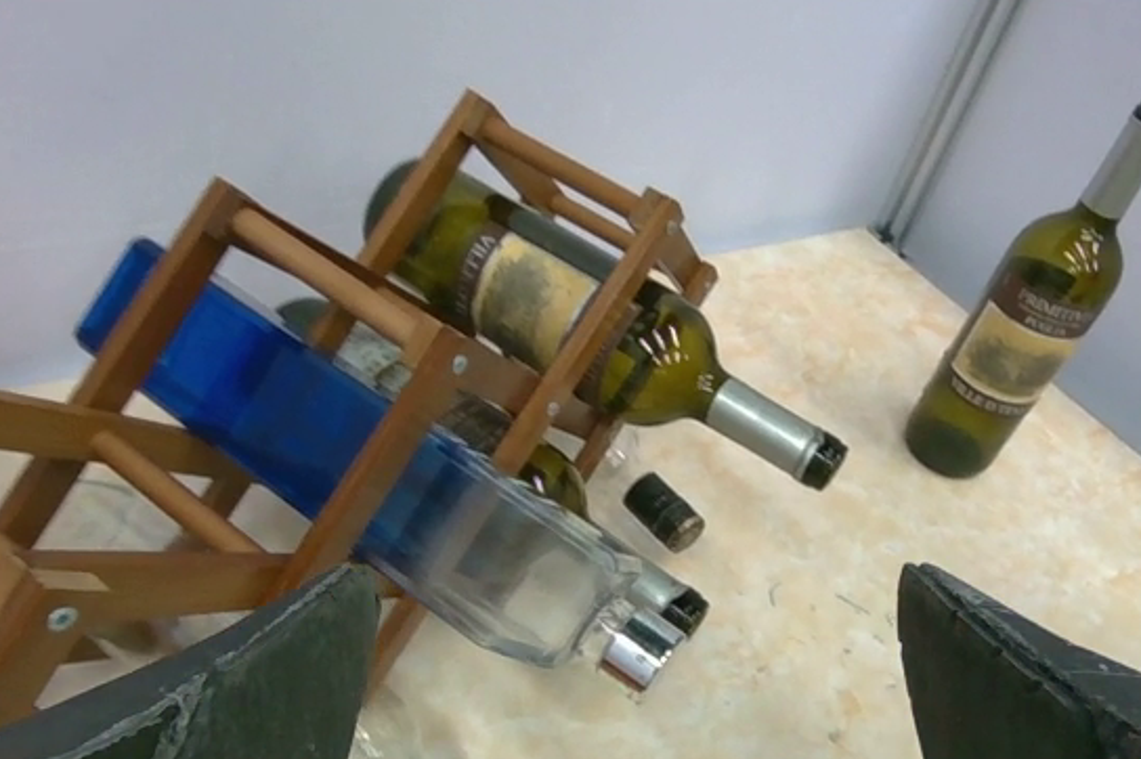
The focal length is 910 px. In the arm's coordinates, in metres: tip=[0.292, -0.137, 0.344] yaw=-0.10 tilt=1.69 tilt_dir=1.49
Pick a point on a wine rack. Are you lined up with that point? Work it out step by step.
Wine rack: pixel (28, 596)
Where the gripper would land if lowered vertically: below the picture
Error right in the picture ≈ -0.137 m
Error up in the picture ≈ 0.046 m
Picture right, in the arm's axes = (cos(yaw), sin(yaw)) = (cos(-0.10), sin(-0.10)) = (0.995, -0.100)
Picture up, in the arm's axes = (-sin(yaw), cos(yaw)) = (0.100, 0.995)
Move = error right × picture right + error up × picture up = -0.137 × (0.995, -0.100) + 0.046 × (0.100, 0.995) = (-0.132, 0.059) m
Target = tip + move = (0.292, -0.137) + (-0.132, 0.059) = (0.160, -0.078) m
Length of the move = √((-0.132)² + 0.059²) = 0.145 m
Lined up (within 0.02 m)? 0.145 ≥ 0.02, so no
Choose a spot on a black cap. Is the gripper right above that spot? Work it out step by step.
Black cap: pixel (659, 508)
Where the gripper would land if lowered vertically: below the picture
Error right in the picture ≈ 0.064 m
Error up in the picture ≈ 0.299 m
Picture right, in the arm's axes = (cos(yaw), sin(yaw)) = (cos(-0.10), sin(-0.10)) = (0.995, -0.100)
Picture up, in the arm's axes = (-sin(yaw), cos(yaw)) = (0.100, 0.995)
Move = error right × picture right + error up × picture up = 0.064 × (0.995, -0.100) + 0.299 × (0.100, 0.995) = (0.094, 0.291) m
Target = tip + move = (0.292, -0.137) + (0.094, 0.291) = (0.386, 0.154) m
Length of the move = √(0.094² + 0.291²) = 0.306 m
Lined up (within 0.02 m)? 0.306 ≥ 0.02, so no
